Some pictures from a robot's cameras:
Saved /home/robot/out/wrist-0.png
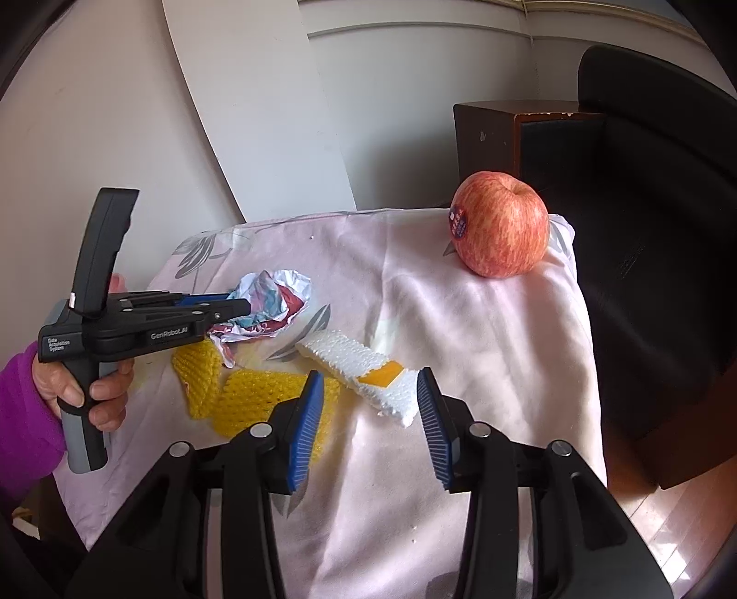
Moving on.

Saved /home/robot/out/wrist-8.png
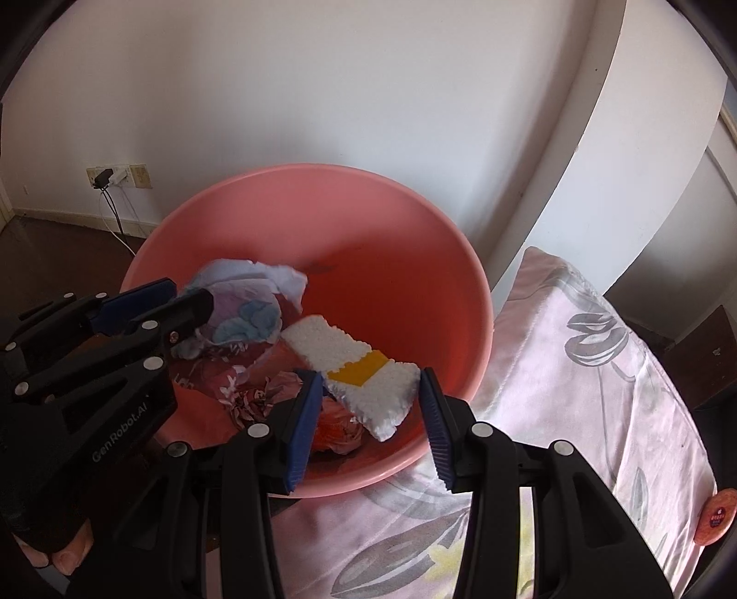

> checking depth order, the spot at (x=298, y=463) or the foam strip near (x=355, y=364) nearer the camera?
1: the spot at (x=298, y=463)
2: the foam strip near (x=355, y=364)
1: the spot at (x=298, y=463)
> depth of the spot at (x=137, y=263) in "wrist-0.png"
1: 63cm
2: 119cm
1: 63cm
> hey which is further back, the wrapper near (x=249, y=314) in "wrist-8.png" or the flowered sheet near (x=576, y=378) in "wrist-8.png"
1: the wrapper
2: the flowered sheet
2: the flowered sheet
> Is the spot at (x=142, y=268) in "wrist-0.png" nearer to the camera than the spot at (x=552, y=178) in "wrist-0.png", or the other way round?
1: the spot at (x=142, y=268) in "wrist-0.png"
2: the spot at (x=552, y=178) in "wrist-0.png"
2: the spot at (x=552, y=178) in "wrist-0.png"
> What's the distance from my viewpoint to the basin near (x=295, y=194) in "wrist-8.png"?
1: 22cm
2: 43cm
1: 22cm
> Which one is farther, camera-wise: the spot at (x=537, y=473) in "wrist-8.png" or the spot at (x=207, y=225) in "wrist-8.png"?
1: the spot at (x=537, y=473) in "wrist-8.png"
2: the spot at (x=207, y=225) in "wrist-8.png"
2: the spot at (x=207, y=225) in "wrist-8.png"
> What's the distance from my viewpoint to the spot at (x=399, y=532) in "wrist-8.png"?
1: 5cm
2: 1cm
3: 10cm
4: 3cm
3: 10cm
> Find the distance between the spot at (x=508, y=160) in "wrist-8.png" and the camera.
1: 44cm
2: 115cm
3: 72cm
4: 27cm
1: 44cm
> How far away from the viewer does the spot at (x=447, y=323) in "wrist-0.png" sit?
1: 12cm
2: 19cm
2: 19cm
